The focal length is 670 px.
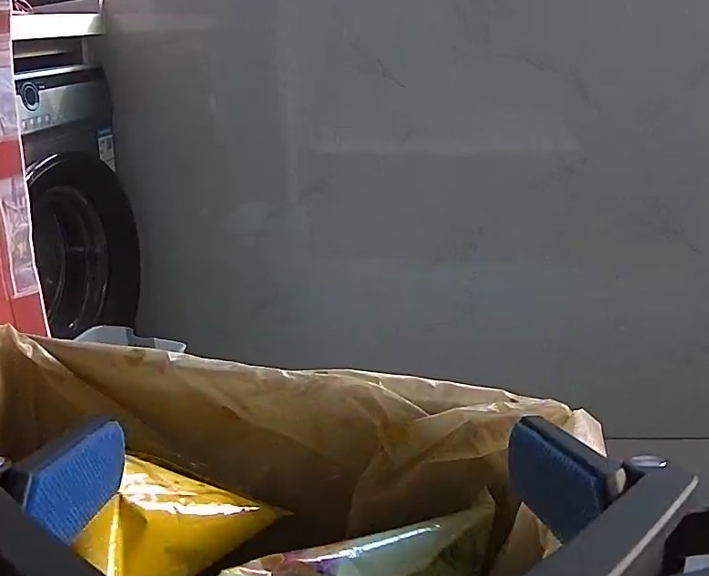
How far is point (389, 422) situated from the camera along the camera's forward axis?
266mm

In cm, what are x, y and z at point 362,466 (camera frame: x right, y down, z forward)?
(0.4, 7.2, 27.1)

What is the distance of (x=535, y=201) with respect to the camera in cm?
129.7

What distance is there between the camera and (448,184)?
1.316 meters

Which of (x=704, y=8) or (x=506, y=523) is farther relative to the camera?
(x=704, y=8)

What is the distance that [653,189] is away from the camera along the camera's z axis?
1244 millimetres

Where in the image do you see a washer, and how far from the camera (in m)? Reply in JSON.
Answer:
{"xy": [77, 221], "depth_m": 1.235}

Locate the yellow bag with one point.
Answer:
(164, 526)

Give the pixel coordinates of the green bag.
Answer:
[364, 571]

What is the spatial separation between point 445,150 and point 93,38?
76.9 centimetres

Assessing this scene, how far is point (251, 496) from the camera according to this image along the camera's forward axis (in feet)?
0.939

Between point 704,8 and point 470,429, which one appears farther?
point 704,8

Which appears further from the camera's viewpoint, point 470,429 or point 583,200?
point 583,200

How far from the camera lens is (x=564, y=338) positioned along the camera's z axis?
54.64 inches

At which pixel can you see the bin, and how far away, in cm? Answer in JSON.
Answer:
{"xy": [282, 385], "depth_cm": 28.0}

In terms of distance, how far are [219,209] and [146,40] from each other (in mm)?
398

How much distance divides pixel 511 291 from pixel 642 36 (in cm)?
57.4

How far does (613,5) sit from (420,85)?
40.7 cm

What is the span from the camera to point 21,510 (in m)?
0.075

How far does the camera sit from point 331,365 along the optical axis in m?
1.507

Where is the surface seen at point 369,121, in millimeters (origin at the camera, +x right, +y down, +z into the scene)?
(30, -323, 1301)
